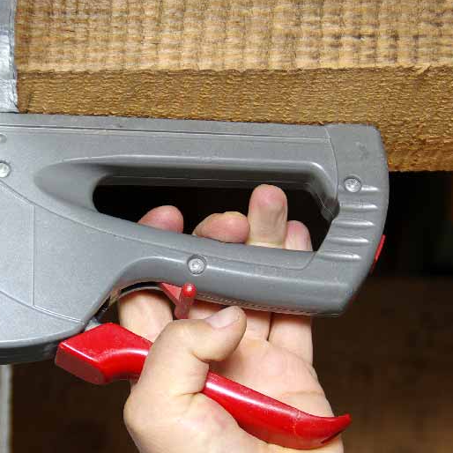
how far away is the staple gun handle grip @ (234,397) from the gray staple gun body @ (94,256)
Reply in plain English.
Taking depth into account, the gray staple gun body @ (94,256) and the staple gun handle grip @ (234,397) are 8.2 centimetres apart.
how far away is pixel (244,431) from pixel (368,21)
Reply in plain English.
Taking depth into account, pixel (368,21) and pixel (244,431) are 17.0 centimetres apart.
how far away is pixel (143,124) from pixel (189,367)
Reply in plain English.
Taking depth into account, pixel (189,367) and pixel (143,124) are 9.4 centimetres apart.
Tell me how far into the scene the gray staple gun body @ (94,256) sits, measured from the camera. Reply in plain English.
In camera coordinates, the gray staple gun body @ (94,256) has a depth of 47.0 centimetres.
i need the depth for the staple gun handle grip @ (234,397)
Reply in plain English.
The image puts the staple gun handle grip @ (234,397) at a depth of 49.5 centimetres.
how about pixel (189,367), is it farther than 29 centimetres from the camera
Yes
